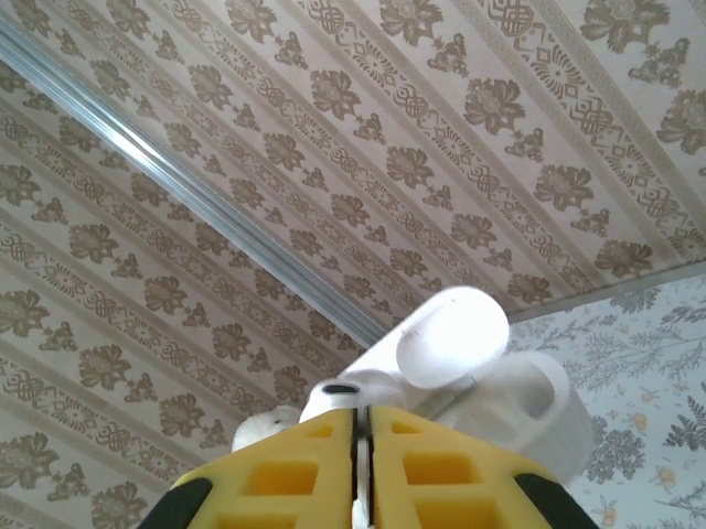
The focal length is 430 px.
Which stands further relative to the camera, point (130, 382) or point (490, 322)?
point (130, 382)

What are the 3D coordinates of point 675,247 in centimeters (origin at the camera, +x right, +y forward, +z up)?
(38.7, 51.6, 2.0)

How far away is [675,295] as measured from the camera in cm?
49.0

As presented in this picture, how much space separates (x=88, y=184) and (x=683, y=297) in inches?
33.51

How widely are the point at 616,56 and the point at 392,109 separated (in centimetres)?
23.9

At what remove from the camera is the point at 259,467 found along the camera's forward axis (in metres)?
0.069

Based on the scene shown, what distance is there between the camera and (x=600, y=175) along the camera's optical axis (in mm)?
489

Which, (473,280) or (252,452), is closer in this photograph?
(252,452)

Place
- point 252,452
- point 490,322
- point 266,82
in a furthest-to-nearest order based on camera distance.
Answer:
point 266,82 → point 490,322 → point 252,452

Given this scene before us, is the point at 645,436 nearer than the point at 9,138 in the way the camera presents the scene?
Yes

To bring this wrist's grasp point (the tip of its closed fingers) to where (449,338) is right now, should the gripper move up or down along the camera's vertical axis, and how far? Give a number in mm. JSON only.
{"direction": "up", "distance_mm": 17}

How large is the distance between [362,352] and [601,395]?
502mm

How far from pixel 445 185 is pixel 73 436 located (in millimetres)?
611

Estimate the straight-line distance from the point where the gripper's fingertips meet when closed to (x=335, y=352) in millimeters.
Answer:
789

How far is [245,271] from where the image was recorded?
80.8 cm

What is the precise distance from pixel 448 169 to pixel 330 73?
0.192 meters

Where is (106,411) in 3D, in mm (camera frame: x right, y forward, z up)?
(-358, 611, -212)

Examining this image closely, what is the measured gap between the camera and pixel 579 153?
0.480 metres

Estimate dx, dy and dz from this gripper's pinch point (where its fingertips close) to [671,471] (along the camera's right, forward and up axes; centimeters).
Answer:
(28.2, 28.9, -15.0)

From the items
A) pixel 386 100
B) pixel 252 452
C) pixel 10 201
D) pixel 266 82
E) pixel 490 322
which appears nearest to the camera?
pixel 252 452

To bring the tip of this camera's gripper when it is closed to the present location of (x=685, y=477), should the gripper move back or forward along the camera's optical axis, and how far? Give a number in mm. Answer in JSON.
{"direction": "forward", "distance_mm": 278}

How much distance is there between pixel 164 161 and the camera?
0.754 meters

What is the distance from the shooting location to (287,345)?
0.810 meters

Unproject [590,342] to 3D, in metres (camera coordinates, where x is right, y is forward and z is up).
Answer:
(0.295, 0.537, -0.098)

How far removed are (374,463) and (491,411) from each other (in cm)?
4.3

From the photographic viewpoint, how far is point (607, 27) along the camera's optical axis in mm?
387

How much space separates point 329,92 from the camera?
546 millimetres
